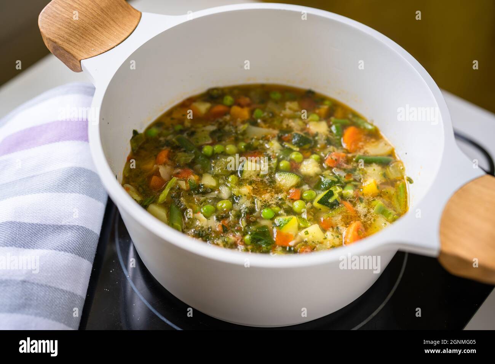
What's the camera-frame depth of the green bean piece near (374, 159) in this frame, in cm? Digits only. 50.3
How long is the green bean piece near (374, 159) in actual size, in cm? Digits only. 2.8
